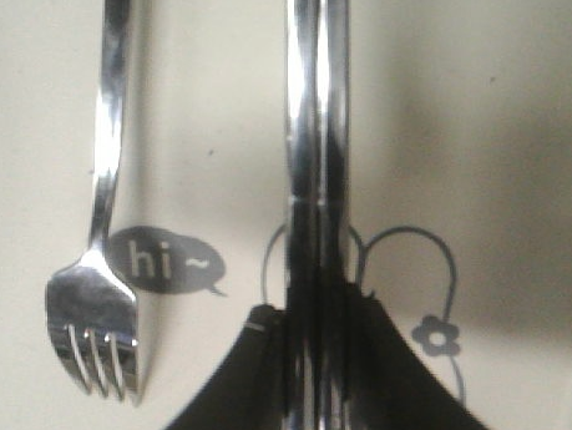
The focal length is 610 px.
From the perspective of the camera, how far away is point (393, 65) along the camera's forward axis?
137mm

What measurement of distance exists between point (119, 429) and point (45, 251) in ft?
0.18

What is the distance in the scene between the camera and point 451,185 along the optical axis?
14.2 cm

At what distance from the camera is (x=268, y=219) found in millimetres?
154

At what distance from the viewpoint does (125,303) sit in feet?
0.51

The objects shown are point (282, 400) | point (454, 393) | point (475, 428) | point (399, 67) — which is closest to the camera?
point (475, 428)

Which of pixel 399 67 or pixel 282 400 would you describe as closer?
pixel 282 400

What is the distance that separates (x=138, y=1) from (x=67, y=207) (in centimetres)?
5.7

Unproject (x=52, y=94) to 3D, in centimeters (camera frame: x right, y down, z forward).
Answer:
(-5.8, -3.0, 15.5)

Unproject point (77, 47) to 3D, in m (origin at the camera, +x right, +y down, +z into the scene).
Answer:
(-0.051, -0.041, 0.150)

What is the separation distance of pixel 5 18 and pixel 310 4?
0.09m

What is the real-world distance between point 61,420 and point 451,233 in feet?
0.41

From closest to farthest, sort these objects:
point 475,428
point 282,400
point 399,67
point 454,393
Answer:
point 475,428, point 282,400, point 399,67, point 454,393

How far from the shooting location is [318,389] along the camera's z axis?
0.371 feet

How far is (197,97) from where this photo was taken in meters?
0.15

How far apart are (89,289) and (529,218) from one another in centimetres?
10.7

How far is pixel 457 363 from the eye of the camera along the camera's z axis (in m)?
0.15

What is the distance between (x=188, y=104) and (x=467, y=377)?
9.7 cm

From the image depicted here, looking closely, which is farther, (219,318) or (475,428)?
(219,318)

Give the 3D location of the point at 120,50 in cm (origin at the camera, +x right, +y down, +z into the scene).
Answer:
(-4.0, -3.9, 14.7)

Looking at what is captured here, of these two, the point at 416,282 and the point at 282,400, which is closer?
the point at 282,400

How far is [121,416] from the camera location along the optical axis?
0.596 feet

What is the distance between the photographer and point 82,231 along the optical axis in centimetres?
16.5
